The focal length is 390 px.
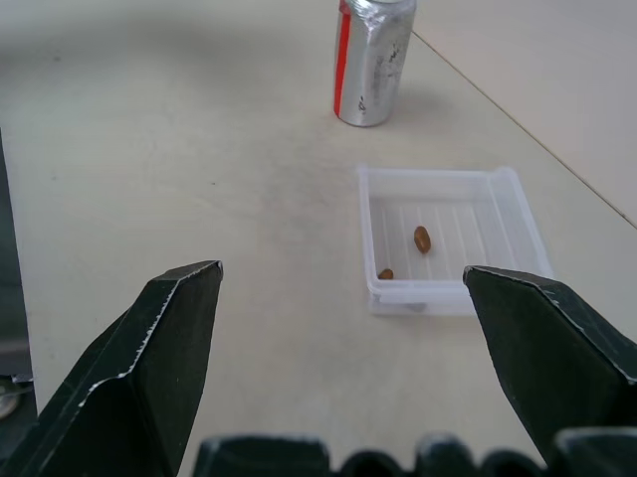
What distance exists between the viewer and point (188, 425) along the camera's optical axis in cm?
7.4

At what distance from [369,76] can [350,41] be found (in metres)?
0.032

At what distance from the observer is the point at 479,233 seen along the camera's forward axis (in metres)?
0.289

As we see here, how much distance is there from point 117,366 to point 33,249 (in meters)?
0.264

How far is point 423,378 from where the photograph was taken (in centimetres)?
22.6

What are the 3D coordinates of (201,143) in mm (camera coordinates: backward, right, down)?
(-328, -93, -80)

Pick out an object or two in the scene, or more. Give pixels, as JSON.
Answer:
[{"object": "clear box", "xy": [459, 178]}]

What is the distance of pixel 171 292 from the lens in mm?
73

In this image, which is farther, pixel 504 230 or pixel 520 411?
pixel 504 230

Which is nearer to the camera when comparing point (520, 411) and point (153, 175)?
point (520, 411)

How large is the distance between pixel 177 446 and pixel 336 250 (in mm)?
211

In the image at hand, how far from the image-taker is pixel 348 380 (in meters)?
0.225

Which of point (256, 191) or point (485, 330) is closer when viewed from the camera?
point (485, 330)

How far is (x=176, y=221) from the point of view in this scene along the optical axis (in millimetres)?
283

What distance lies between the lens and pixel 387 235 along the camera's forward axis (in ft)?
0.944

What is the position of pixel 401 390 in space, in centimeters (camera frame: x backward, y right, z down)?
(-22.2, 5.1, 8.6)

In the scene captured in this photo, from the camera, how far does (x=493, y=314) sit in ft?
0.293

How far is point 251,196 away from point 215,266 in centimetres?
20.4
